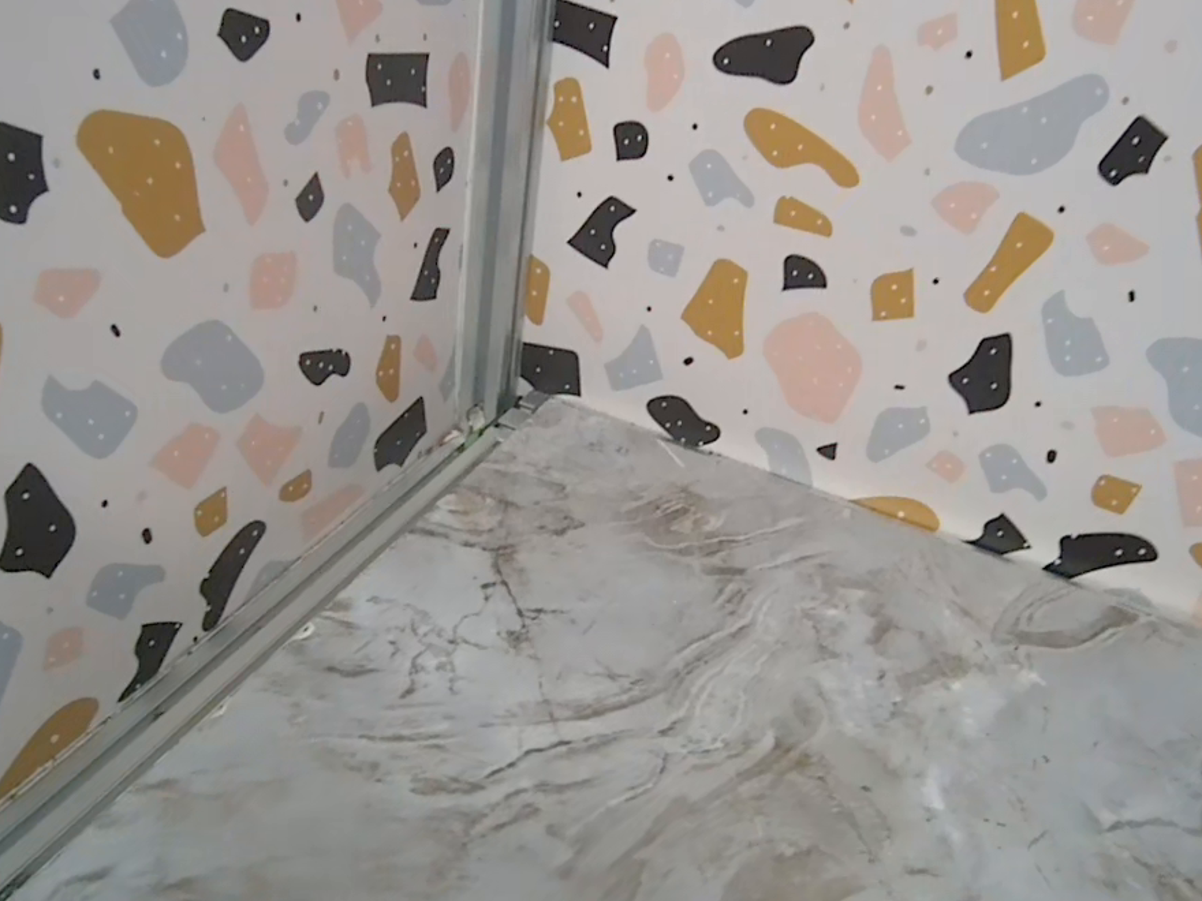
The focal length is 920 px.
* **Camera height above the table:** 26.9 cm
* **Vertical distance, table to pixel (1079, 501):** 2.6 cm
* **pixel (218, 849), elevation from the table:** 0.0 cm
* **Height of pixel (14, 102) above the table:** 18.9 cm
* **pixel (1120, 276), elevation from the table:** 14.1 cm
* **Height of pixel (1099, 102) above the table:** 21.0 cm
